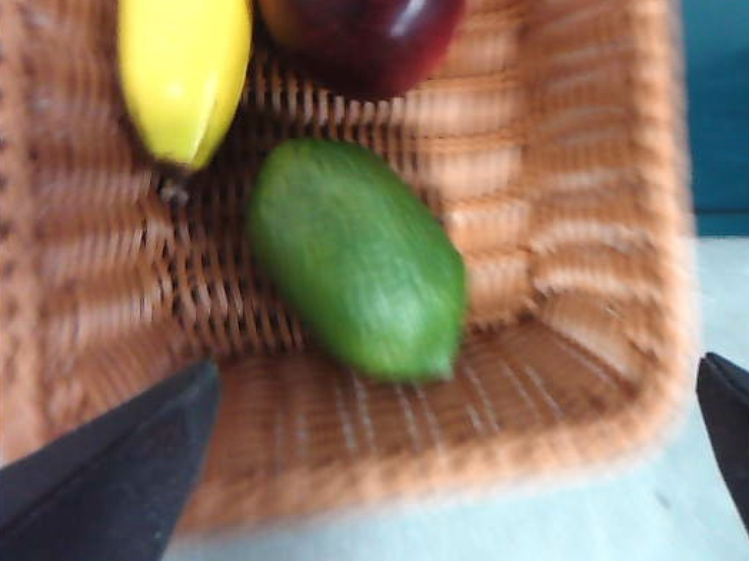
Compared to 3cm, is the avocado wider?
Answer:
yes
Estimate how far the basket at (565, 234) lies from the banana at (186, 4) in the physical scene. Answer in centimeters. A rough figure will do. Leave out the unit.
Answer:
15
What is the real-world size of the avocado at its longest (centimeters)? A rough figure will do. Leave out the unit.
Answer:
9
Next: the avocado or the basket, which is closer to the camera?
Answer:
avocado
